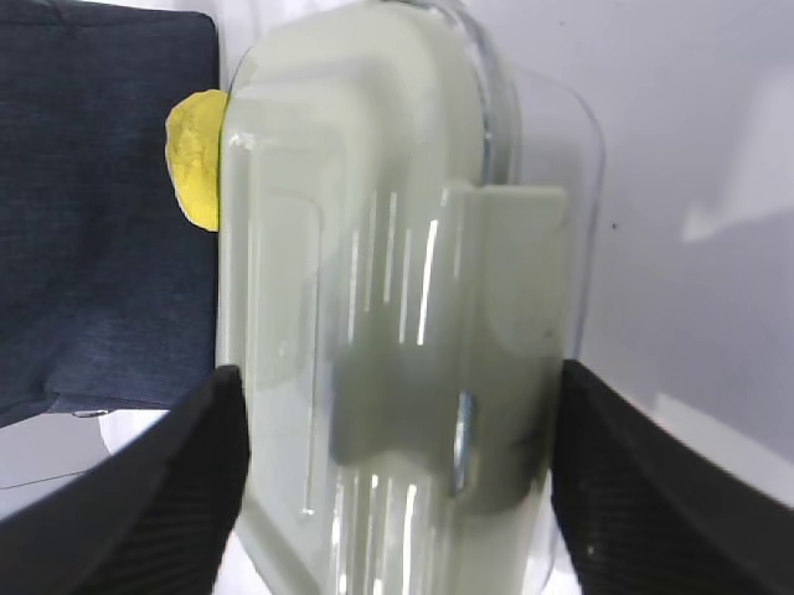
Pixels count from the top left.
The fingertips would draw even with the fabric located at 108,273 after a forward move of 18.3 cm.
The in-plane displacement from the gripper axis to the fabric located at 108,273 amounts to 13.9 cm to the left and 5.3 cm down.
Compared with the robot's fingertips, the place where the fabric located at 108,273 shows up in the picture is higher.
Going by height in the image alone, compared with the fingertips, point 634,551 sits lower.
